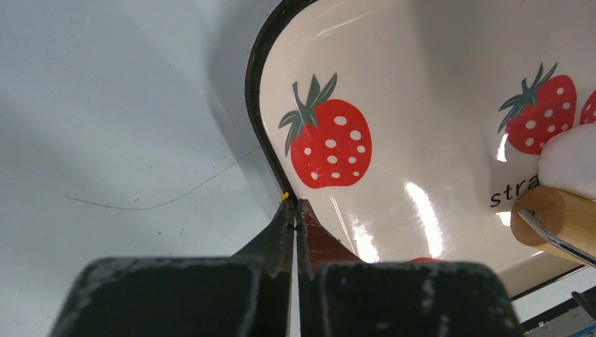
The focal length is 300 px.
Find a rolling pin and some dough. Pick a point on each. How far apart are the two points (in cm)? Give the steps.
Rolling pin: pixel (561, 210), depth ≈ 17.6 cm
Dough: pixel (568, 156), depth ≈ 17.2 cm
Offset in the image plane ≈ 3.2 cm
Depth offset = 17.6 − 17.2 = 0.4 cm
Total distance = √(offset in the image plane² + depth offset²) = √(3.2² + 0.4²) = 3.2 cm
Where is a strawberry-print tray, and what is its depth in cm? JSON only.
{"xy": [412, 95], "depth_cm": 15.1}
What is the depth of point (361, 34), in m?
0.132
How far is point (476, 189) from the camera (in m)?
0.190
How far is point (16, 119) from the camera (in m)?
0.121
